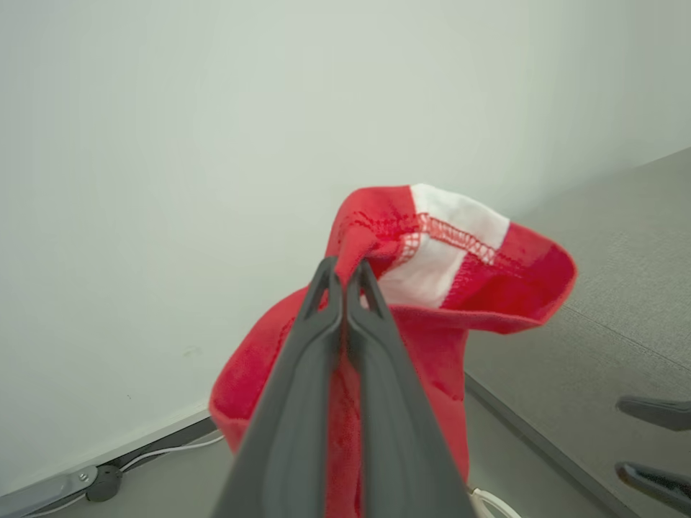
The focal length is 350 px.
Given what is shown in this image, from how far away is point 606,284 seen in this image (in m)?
0.443

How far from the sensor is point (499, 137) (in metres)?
0.775

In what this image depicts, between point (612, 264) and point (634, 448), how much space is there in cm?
22.0

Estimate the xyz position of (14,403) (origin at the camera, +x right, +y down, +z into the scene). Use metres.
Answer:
(-0.487, 0.214, 0.477)

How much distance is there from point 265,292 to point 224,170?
0.229 m

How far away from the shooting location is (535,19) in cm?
68.0

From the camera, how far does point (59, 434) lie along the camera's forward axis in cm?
52.8

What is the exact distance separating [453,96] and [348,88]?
0.230m

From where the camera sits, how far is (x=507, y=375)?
1.731 ft

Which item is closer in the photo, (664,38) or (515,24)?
(515,24)

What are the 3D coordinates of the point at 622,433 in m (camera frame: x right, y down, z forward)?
(0.310, 0.195, 0.394)

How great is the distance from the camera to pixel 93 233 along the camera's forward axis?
0.458 meters

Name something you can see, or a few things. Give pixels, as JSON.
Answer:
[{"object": "fabric", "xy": [445, 252]}]

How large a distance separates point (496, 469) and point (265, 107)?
665 mm

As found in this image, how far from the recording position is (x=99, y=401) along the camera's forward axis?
545mm

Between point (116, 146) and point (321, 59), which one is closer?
point (116, 146)

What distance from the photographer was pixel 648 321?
390mm

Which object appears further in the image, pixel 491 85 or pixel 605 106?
pixel 605 106
